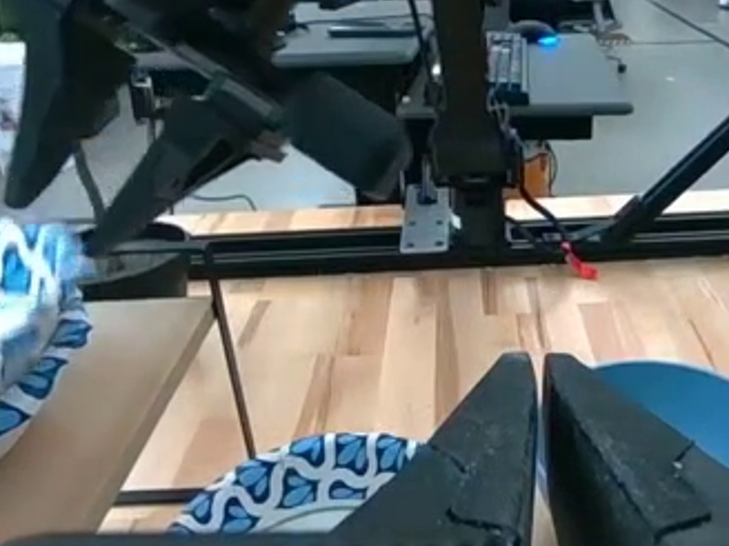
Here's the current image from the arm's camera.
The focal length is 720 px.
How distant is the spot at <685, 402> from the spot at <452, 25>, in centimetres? 34.1
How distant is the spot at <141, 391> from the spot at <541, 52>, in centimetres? 122.6
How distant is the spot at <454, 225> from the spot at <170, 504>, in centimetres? 41.6
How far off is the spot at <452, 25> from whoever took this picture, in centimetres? 57.2
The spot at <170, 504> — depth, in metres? 0.488
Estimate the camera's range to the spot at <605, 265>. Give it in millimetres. 712
